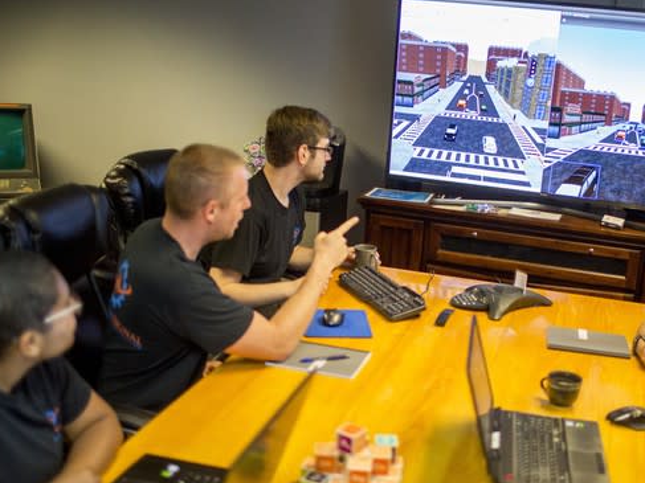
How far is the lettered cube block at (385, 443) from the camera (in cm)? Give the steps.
Endpoints: (390, 433), (390, 460)
True span ~ 5.1 cm
Span in the image = 460 - 433 = 27 px
Focal length ~ 760 px
Distance = focal length * true span / span in the image = 760 * 5.1 / 27 = 143.6 cm
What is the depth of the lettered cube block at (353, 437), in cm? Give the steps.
Endpoints: (335, 439), (367, 439)
True span ~ 6.0 cm
Span in the image = 367 - 335 = 32 px
Distance = focal length * true span / span in the image = 760 * 6.0 / 32 = 142.5 cm
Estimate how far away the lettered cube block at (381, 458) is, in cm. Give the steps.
Endpoints: (381, 445), (381, 475)
True span ~ 5.5 cm
Span in the image = 475 - 445 = 30 px
Distance = focal length * true span / span in the image = 760 * 5.5 / 30 = 139.3 cm
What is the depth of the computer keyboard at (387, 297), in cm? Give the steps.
Endpoints: (348, 268), (417, 317)
True span ~ 27.3 cm
Span in the image = sqrt((417 - 348)**2 + (317 - 268)**2) = 85 px
Distance = focal length * true span / span in the image = 760 * 27.3 / 85 = 244.1 cm
